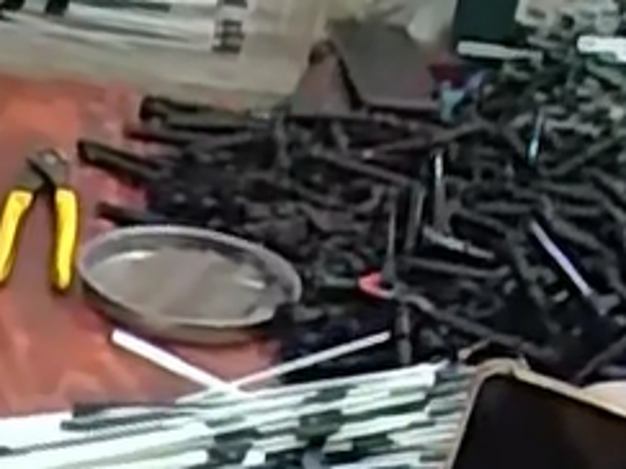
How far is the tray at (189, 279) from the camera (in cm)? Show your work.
Endpoints: (78, 274), (301, 280)
True span ≈ 13.5 cm
Span in the image = sqrt((301 - 78)^2 + (280 - 274)^2) = 223 px
Focal length ≈ 1510 px
Distance from the camera = focal length * true span / span in the image = 1510 * 13.5 / 223 = 91.4 cm
